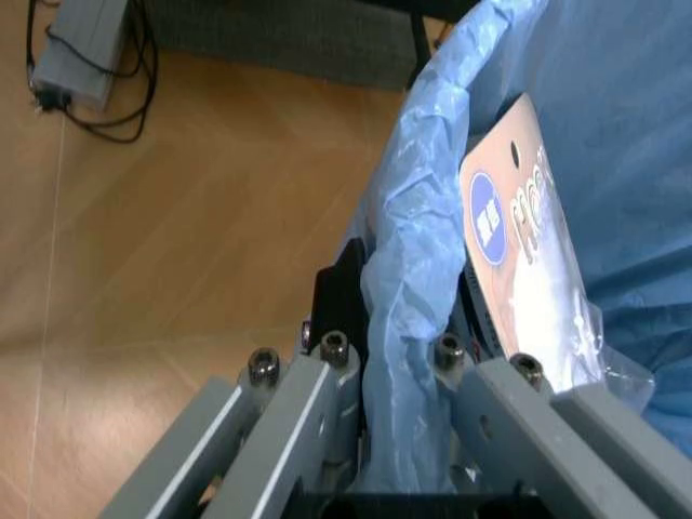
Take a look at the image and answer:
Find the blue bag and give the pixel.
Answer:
(416, 269)

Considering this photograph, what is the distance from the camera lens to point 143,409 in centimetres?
68.0

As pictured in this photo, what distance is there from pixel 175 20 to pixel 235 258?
467mm

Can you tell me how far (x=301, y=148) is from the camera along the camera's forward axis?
0.96m

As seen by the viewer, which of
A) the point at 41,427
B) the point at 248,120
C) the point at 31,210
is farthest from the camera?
the point at 248,120

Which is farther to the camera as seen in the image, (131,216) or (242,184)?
(242,184)

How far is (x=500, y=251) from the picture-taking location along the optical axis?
102 mm

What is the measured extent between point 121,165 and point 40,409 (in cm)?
39.9

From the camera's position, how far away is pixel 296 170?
36.88 inches

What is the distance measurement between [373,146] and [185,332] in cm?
64.4

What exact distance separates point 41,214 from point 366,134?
0.80m

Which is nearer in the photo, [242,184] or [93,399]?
[93,399]

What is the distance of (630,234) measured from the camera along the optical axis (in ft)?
0.54

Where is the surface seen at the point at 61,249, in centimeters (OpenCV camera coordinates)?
(-57.2, -1.9, 70.3)

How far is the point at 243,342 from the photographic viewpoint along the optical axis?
0.78 m

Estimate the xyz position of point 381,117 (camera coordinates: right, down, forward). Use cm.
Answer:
(12.3, -33.7, 108.4)

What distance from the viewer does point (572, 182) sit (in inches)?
6.62

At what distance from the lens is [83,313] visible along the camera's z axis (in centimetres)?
68.9
